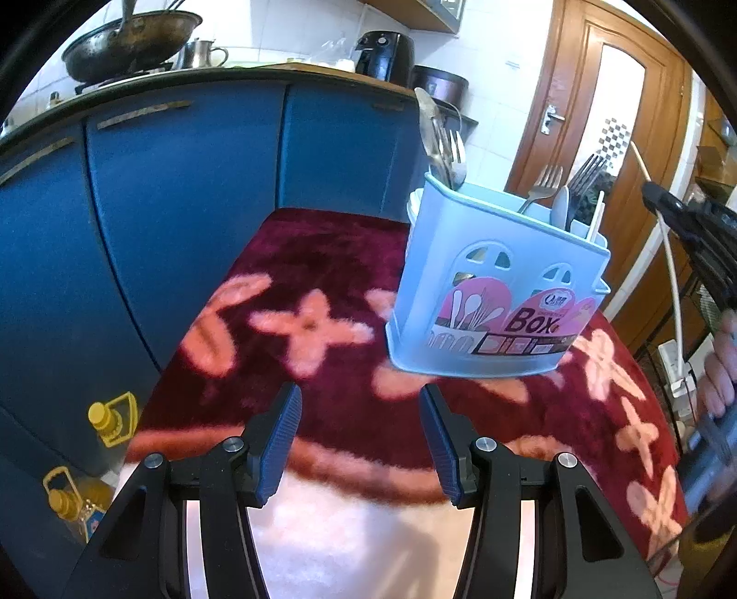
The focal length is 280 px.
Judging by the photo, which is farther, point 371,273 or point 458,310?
point 371,273

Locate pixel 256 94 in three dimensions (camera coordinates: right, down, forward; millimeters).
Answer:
(-192, -398, 371)

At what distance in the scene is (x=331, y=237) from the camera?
360mm

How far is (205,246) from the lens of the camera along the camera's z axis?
1.594ft

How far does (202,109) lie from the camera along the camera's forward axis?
12.41 inches

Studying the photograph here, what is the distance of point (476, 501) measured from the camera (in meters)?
0.063

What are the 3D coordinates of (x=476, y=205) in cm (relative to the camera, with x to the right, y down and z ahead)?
(6.1, -5.9, 13.6)

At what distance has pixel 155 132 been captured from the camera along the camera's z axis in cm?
27.5

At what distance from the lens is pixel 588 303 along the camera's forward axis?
18.6 cm

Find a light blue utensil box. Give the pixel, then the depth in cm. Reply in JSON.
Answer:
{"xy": [493, 295], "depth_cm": 17.0}

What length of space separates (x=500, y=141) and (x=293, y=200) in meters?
1.252

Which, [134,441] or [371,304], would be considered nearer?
[134,441]

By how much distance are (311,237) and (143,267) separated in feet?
1.054

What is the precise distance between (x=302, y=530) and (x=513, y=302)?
0.190 m

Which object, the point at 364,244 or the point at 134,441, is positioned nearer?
the point at 134,441

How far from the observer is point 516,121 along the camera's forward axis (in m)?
1.072

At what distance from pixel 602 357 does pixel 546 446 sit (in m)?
0.197

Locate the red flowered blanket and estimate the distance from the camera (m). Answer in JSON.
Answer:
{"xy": [323, 281], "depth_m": 0.289}

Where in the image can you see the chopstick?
[639, 159]

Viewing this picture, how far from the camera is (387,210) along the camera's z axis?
102.2 centimetres
